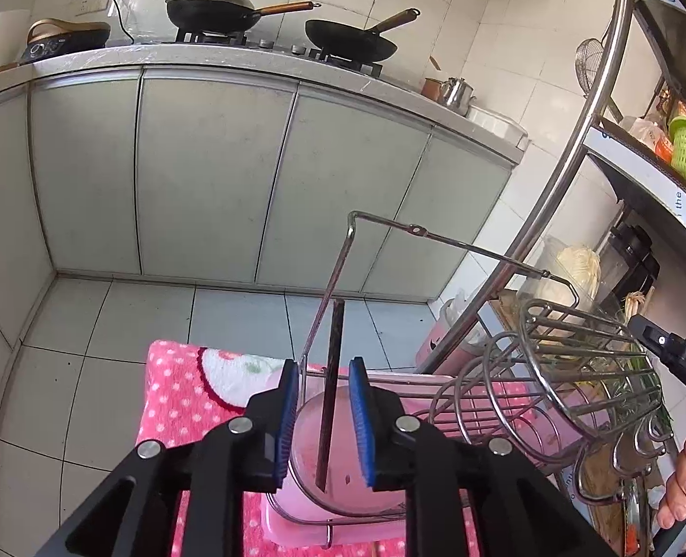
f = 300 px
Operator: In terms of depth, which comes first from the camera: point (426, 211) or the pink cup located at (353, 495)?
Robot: The pink cup located at (353, 495)
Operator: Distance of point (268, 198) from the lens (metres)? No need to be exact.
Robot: 0.82 metres
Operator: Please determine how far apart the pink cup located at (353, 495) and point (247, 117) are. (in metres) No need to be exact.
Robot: 0.77 metres
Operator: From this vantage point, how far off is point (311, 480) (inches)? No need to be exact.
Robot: 4 inches
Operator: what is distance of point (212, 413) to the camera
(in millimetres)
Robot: 245 millimetres
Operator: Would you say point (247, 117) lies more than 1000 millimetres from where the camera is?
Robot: No
